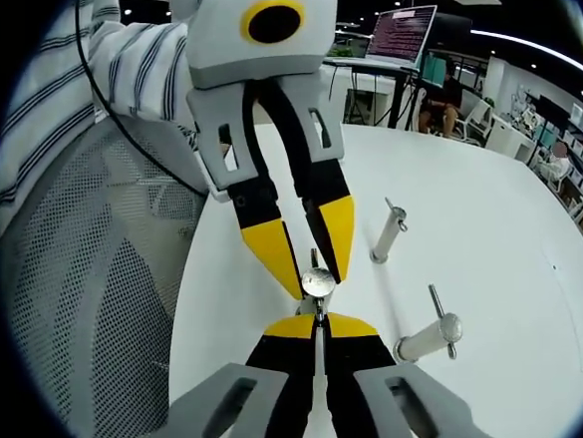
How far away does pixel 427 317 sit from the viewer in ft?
0.483

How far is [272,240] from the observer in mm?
101

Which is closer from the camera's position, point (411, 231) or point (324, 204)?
point (324, 204)

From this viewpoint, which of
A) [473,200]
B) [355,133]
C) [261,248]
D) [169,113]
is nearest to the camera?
[261,248]

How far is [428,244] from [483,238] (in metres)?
0.115

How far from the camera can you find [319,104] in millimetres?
111

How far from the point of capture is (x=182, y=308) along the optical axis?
6.41 inches

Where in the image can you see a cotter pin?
[321,319]

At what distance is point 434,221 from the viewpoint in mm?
233

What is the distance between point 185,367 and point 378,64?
659 millimetres

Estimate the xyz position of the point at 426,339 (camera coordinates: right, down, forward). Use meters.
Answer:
(0.083, 0.077, 0.097)

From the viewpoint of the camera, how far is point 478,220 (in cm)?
23.1

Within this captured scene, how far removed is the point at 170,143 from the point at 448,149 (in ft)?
1.983

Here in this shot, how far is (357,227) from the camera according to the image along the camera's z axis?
23.0 cm

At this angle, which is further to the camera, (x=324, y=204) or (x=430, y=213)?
(x=430, y=213)

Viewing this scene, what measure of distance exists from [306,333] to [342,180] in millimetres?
80

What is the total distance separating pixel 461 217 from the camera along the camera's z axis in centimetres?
23.9

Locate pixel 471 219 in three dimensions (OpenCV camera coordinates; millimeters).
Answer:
(272, 1, 234)
